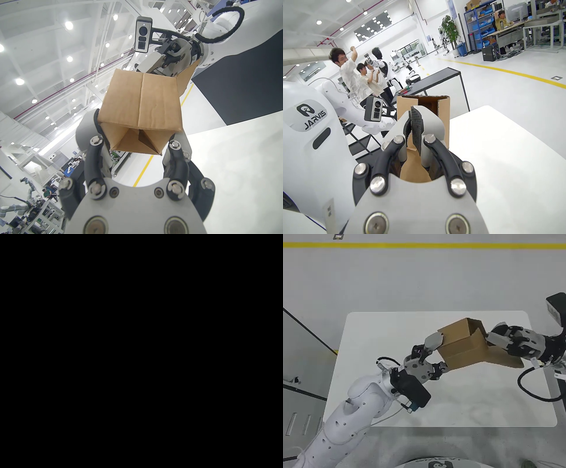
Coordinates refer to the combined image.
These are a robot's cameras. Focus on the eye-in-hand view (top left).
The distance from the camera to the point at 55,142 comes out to 608.0 centimeters.
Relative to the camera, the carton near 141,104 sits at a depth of 11.3 centimeters.
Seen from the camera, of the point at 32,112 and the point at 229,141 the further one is the point at 32,112.
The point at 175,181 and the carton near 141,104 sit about 7.6 centimeters from each other.
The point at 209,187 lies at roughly 7.1 centimeters from the camera.
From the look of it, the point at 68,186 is 6.9 centimeters from the camera.
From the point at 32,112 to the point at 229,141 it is 656.5 centimeters.
